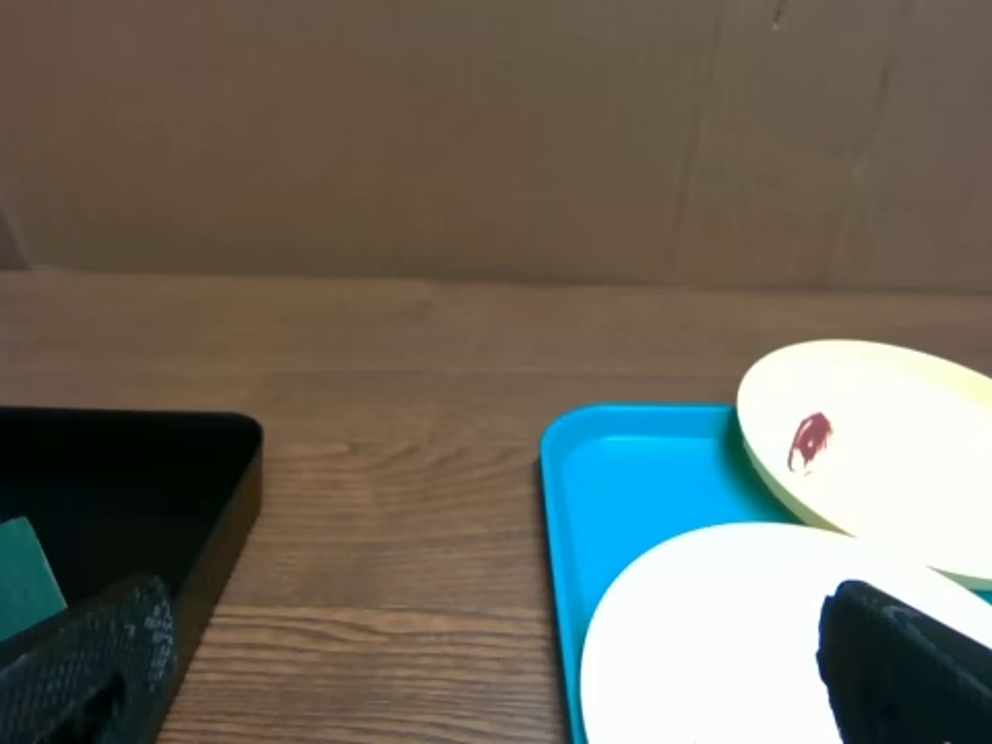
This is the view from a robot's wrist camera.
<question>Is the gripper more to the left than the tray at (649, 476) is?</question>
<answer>Yes.</answer>
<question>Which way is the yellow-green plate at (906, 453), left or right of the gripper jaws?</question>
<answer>Right.</answer>
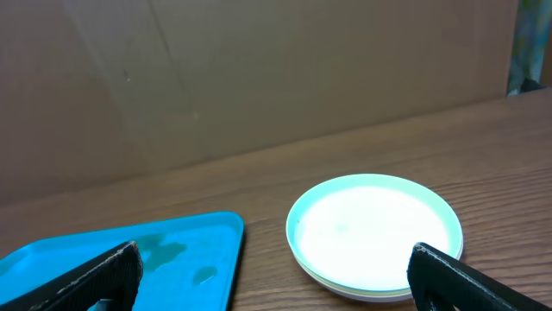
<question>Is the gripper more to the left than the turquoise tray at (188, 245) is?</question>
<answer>No.</answer>
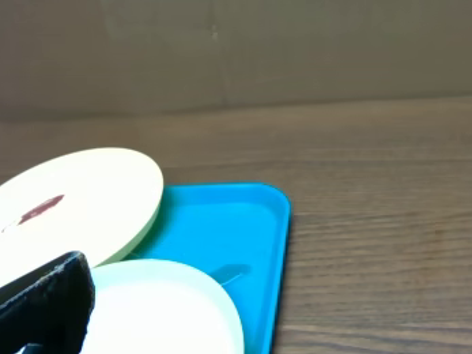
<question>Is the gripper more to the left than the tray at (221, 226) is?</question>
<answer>No.</answer>
